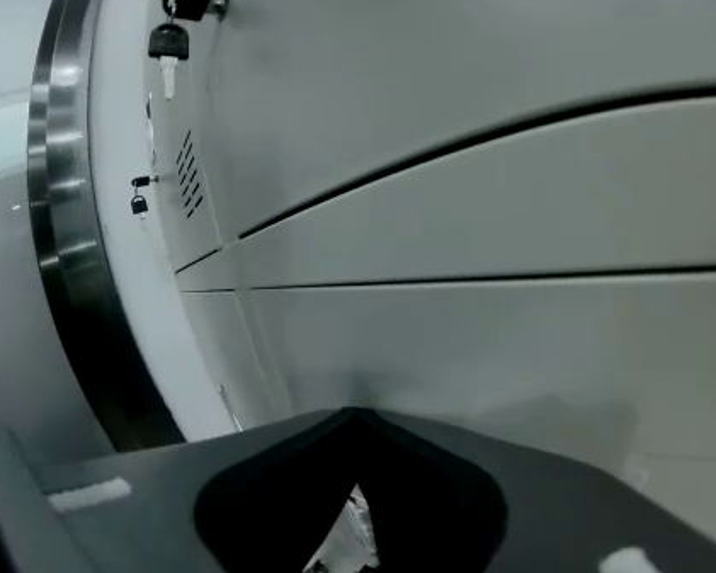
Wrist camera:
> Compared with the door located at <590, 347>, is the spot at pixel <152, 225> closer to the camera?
Nope.
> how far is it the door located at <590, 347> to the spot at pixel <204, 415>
0.548 metres.
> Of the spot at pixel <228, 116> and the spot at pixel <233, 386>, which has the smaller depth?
The spot at pixel <228, 116>.
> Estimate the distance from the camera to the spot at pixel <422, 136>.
0.055 metres.
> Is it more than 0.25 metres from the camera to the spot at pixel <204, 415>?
Yep.
